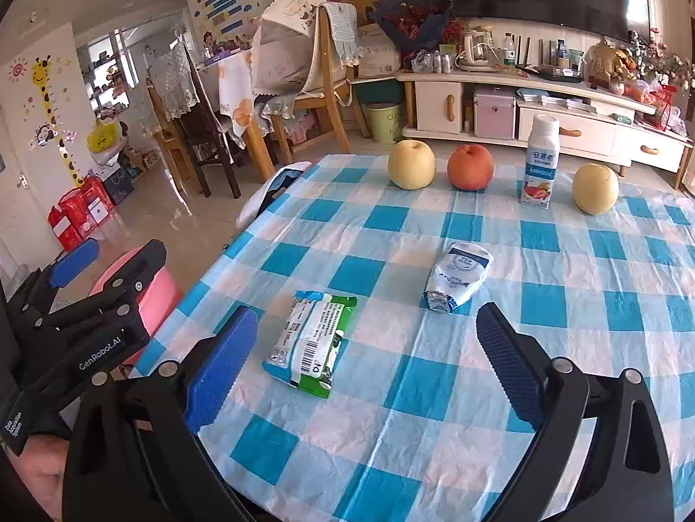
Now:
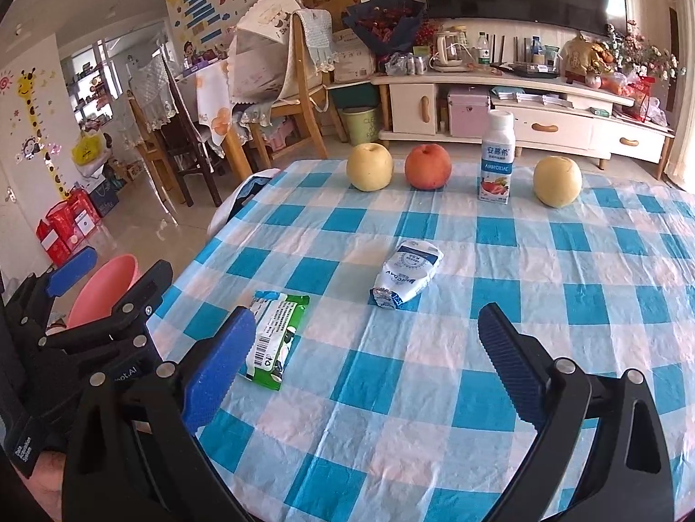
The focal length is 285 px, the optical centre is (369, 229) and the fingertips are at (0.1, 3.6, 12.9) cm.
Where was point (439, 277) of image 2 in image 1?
[489, 281]
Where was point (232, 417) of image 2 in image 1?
[273, 426]
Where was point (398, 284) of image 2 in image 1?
[452, 287]
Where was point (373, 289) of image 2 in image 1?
[427, 292]
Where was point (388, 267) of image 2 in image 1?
[441, 270]
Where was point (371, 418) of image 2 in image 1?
[427, 425]
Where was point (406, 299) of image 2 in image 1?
[460, 302]
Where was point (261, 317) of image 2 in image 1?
[306, 320]
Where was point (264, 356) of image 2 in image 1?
[312, 362]
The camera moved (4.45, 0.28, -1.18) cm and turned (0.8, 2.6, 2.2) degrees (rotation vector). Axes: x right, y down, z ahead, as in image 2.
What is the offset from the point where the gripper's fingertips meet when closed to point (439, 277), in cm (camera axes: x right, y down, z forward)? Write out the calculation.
In image 1: (489, 281)
Lens distortion: too large to triangulate
Depth ≈ 31.8 cm
Right of the camera ≈ 8.1 cm
Down from the camera ≈ 5.5 cm
From the fingertips = (right, down, depth) - fingertips = (8.1, 5.5, 31.8) - (0.1, 3.6, 12.9) = (8.0, 1.9, 18.9) cm
Would closing now pinch that exact spot? no
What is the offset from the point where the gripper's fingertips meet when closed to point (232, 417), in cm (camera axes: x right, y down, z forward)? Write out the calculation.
In image 1: (273, 426)
Lens distortion: too large to triangulate
Depth ≈ 21.2 cm
Right of the camera ≈ -13.5 cm
Down from the camera ≈ 18.5 cm
From the fingertips = (right, down, depth) - fingertips = (-13.5, 18.5, 21.2) - (0.1, 3.6, 12.9) = (-13.6, 14.9, 8.3) cm
Would closing now pinch that exact spot? no
